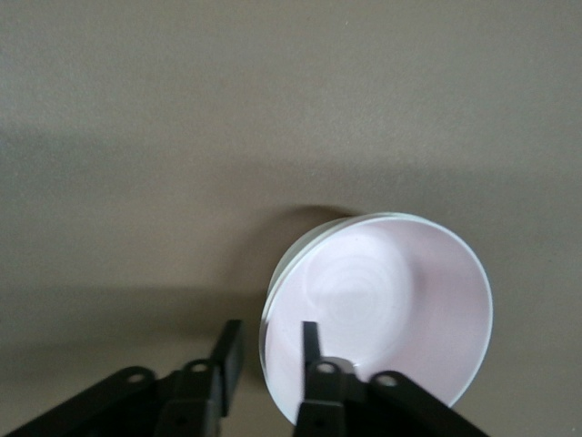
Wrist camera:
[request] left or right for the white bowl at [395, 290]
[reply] right
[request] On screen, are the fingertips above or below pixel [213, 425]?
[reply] above
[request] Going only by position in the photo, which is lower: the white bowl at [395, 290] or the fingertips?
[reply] the fingertips
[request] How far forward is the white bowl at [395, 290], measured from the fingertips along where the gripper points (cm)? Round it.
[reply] 4
